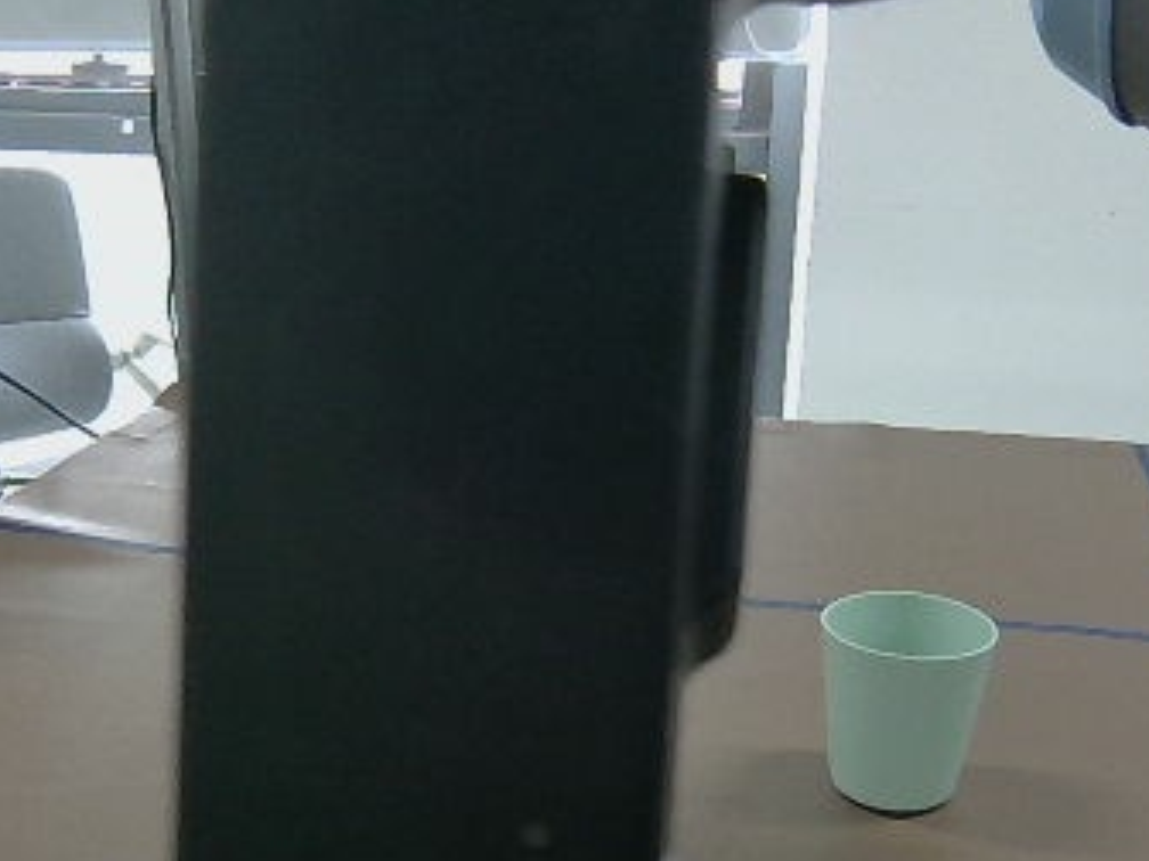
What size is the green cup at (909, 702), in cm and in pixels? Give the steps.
Physical size ≈ 10.4 cm
Endpoints: (909, 592), (909, 811)
Apparent size = 811 − 592 = 219 px
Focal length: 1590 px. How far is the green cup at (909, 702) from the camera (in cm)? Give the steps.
Distance = focal length × physical size / apparent size = 1590 × 10.4 / 219 = 75.5 cm
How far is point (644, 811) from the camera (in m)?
0.096
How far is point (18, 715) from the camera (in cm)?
80.3
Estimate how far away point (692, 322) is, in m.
0.093
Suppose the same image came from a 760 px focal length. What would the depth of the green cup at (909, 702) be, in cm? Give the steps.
Distance = focal length × physical size / apparent size = 760 × 10.4 / 219 = 36.1 cm
